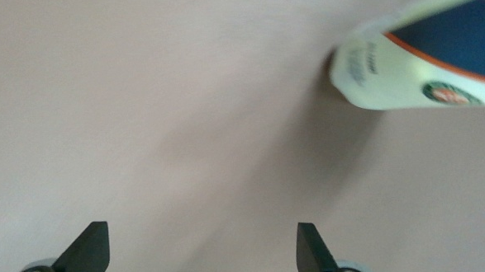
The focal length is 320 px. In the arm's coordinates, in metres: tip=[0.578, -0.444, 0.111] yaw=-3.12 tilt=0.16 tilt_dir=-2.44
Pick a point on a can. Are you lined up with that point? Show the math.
Can: at (406, 59)
Going straight down, the gripper lands at: (195, 195)
Offset right in the picture ≈ 0.131 m
Offset up in the picture ≈ 0.099 m
Picture right, in the arm's axes = (cos(yaw), sin(yaw)) = (cos(-3.12), sin(-3.12)) = (-1.000, -0.022)
Picture up, in the arm's axes = (-sin(yaw), cos(yaw)) = (0.022, -1.000)
Move = offset right × picture right + offset up × picture up = 0.131 × (-1.000, -0.022) + 0.099 × (0.022, -1.000) = (-0.129, -0.102) m
Goal = tip + move = (0.578, -0.444) + (-0.129, -0.102) = (0.449, -0.546) m
Distance to move = √((-0.129)² + (-0.102)²) = 0.164 m
Lined up (within 0.02 m)? 0.164 ≥ 0.02, so no
